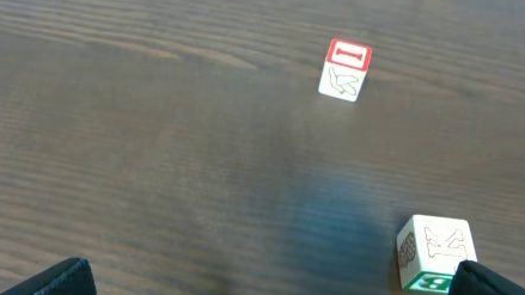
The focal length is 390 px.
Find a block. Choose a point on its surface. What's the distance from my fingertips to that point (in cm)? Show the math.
Where the fingertips would meet: at (264, 280), depth ≈ 9.5 cm
Block: at (434, 240), depth ≈ 19.6 cm
Forward = object depth - fingertip depth = 19.6 - 9.5 = 10.1 cm
Right of the fingertips ≈ 8.5 cm
Down from the fingertips ≈ 1.6 cm
Straight-line distance = sqrt(forward^2 + right^2 + down^2) = sqrt(10.1^2 + 8.5^2 + 1.6^2) = 13.3 cm
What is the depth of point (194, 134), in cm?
26.6
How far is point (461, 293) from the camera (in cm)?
9.0
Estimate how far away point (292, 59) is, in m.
0.320
